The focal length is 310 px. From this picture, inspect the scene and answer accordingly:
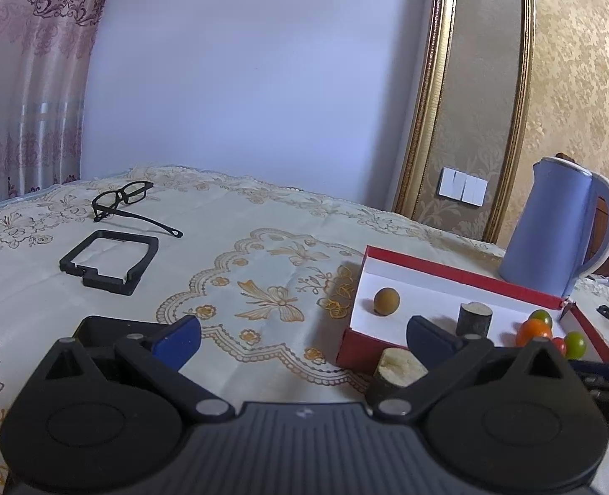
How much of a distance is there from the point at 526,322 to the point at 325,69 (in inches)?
35.78

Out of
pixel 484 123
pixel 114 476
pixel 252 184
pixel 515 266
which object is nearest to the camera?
pixel 114 476

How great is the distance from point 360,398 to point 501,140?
99.3 cm

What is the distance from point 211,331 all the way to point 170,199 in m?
0.35

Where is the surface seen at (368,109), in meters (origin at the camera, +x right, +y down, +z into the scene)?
(0.203, -0.441, 0.914)

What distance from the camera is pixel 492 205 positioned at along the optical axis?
2.974 ft

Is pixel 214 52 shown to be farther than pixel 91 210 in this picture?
Yes

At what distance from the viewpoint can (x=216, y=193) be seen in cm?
58.6

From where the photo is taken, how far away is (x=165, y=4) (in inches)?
30.95

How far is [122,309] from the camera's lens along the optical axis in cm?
21.9

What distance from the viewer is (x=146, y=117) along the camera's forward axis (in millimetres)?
939

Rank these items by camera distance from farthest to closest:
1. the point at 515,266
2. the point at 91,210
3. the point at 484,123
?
1. the point at 484,123
2. the point at 515,266
3. the point at 91,210

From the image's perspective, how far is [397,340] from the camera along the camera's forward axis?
25.5cm

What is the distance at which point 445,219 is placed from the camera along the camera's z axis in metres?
0.93

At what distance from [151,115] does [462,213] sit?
111.2 cm

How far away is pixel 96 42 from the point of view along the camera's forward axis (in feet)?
2.70

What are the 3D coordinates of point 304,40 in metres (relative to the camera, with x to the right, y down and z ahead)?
(0.002, -0.665, 0.845)

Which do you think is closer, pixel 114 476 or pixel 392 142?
pixel 114 476

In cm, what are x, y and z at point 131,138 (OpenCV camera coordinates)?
(-63.3, -39.6, 96.4)

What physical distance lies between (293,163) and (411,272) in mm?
710

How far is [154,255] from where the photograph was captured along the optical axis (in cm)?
31.4

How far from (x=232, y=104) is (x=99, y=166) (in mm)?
592

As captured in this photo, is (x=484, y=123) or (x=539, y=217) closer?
(x=539, y=217)
